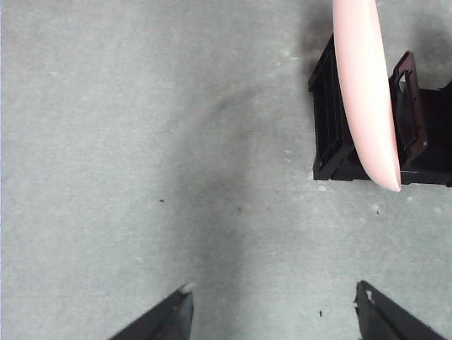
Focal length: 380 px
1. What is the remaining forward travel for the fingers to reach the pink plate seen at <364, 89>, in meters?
Close to 0.180 m.
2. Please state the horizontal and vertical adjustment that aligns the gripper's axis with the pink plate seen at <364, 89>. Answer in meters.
Move the gripper 0.062 m to the right and 0.051 m up.
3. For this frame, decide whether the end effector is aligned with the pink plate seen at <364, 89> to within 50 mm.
no
